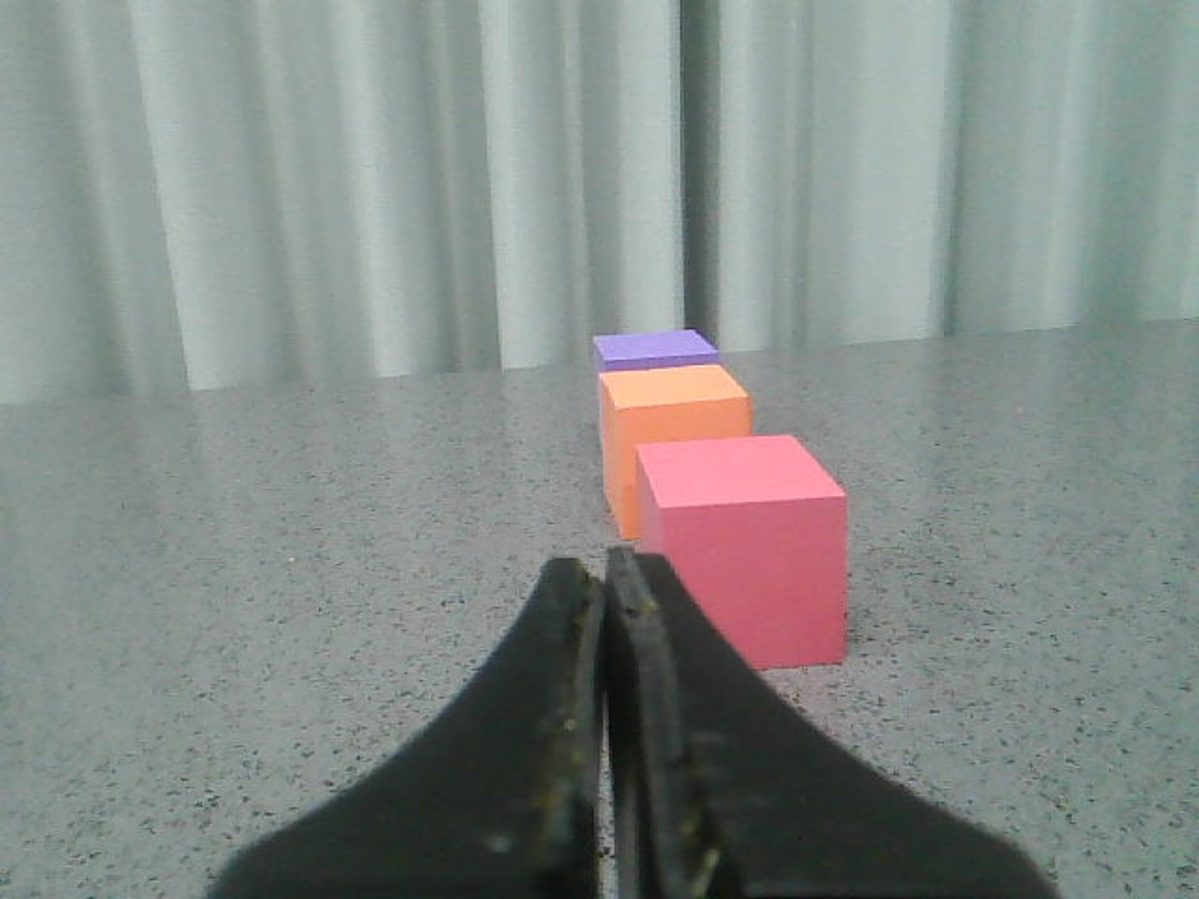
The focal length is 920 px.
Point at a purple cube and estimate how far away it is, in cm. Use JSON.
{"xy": [656, 347], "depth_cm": 49.6}
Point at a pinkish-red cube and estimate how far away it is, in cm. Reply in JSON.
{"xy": [742, 514], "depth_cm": 28.7}
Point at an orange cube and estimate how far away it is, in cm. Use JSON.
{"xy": [688, 401], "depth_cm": 38.8}
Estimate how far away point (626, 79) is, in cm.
68.0
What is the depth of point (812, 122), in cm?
72.6
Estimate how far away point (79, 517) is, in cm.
45.7
